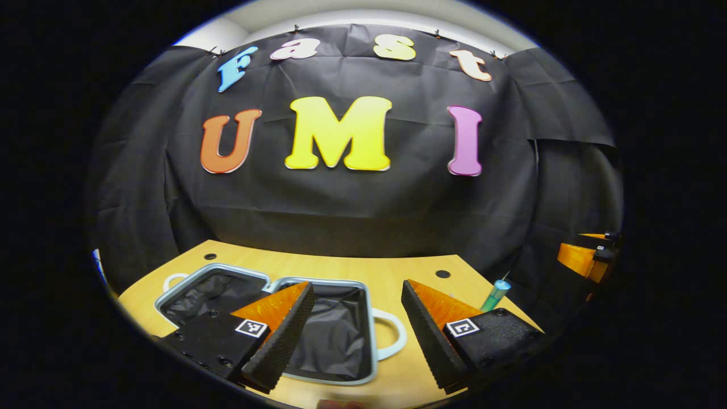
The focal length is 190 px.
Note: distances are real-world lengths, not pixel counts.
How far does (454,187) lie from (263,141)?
26.55 inches

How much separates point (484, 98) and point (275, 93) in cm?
83.2

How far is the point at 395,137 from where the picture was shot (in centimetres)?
52.3

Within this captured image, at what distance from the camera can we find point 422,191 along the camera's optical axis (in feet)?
1.825

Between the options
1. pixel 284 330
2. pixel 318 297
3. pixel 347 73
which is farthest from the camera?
pixel 347 73

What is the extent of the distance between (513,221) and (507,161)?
290 mm

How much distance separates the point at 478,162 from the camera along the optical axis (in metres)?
0.538

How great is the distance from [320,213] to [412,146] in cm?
37.8

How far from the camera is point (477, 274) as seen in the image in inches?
18.68

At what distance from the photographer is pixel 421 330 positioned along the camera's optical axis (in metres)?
0.077

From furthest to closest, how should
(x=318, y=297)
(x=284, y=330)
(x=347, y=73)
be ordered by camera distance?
(x=347, y=73), (x=318, y=297), (x=284, y=330)

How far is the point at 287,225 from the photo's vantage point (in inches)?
21.88

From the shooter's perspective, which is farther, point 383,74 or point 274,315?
point 383,74

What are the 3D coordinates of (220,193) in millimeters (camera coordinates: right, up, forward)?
(-533, 54, 519)

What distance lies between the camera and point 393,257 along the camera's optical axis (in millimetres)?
602

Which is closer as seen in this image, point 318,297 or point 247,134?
point 318,297

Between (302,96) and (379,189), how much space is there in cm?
45.5

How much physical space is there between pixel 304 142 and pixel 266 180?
0.611ft

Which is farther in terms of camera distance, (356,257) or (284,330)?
(356,257)

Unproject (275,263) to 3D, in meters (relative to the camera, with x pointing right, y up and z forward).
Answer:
(-0.275, -0.205, 0.500)

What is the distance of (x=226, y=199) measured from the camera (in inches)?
20.66

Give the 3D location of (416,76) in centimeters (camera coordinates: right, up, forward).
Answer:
(20.4, 55.4, 48.6)

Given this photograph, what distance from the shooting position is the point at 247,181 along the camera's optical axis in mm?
522
